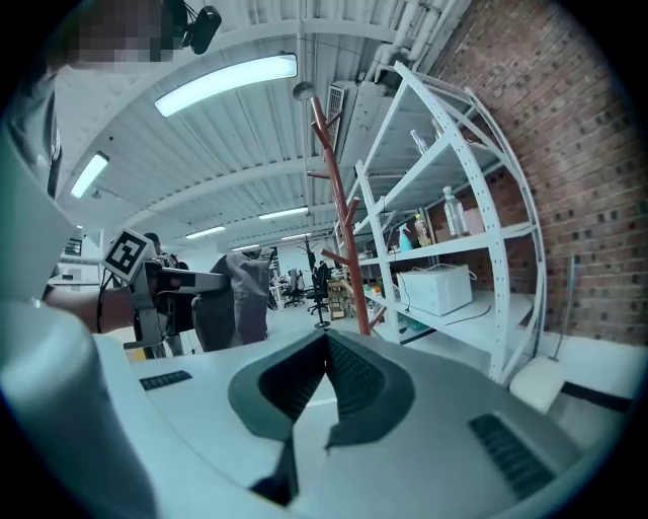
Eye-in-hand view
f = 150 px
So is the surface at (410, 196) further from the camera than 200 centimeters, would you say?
No.
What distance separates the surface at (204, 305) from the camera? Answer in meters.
Roughly 0.190 meters.
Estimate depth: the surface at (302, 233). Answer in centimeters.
Estimated at 478.4 centimeters.
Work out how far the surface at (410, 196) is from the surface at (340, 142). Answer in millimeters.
Approximately 1395 millimeters.
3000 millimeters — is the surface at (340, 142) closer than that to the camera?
Yes.
